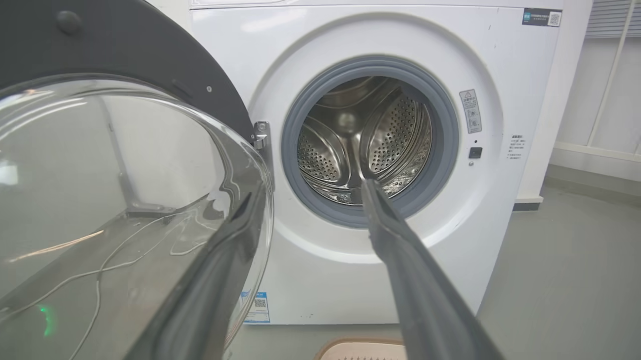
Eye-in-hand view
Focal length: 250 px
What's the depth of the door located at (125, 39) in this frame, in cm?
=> ~21 centimeters
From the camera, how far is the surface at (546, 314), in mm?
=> ~659 millimeters
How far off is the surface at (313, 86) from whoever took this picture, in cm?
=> ~44 centimeters
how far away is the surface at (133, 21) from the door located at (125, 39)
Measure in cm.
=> ~2 centimeters
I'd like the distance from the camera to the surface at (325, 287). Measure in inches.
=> ~23 inches
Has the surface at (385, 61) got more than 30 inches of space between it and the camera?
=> no
